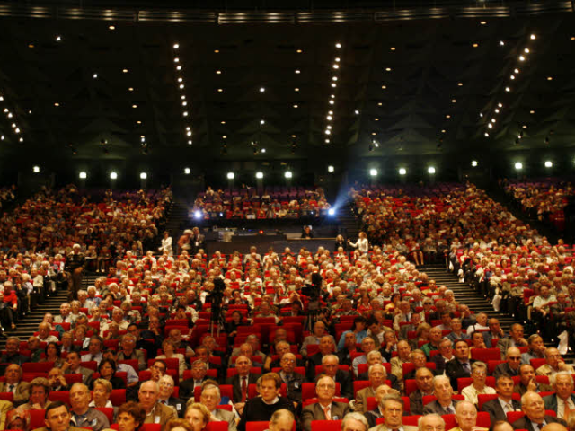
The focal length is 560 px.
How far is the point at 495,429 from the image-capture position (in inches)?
162

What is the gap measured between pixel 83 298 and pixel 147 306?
1.57m

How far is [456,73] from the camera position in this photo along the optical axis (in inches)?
804

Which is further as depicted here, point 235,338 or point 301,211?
point 301,211

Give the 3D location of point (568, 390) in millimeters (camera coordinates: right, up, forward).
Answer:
(2753, -1713, 5427)

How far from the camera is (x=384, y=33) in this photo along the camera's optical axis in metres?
17.7

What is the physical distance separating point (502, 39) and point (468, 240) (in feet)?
22.9

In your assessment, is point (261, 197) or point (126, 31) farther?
point (261, 197)

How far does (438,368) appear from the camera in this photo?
7018 mm

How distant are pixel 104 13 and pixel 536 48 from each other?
14.0 m

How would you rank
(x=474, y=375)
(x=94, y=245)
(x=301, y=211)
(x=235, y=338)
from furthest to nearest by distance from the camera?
(x=301, y=211)
(x=94, y=245)
(x=235, y=338)
(x=474, y=375)

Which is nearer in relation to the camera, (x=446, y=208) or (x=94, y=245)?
(x=94, y=245)

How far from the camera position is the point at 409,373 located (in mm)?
6530

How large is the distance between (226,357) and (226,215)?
14265 millimetres

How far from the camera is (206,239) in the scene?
1976 cm

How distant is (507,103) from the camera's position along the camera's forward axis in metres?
22.5

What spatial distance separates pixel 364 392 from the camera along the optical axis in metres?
5.76

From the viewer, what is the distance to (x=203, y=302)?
445 inches

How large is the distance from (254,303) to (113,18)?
1018 centimetres

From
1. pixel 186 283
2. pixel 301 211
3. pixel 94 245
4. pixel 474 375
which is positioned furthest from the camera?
pixel 301 211

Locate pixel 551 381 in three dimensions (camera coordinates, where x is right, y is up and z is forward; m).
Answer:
(3.01, -1.89, 6.32)

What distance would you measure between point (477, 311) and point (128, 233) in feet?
36.6

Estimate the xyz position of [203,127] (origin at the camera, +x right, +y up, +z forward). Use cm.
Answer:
(-364, 380, 2439)
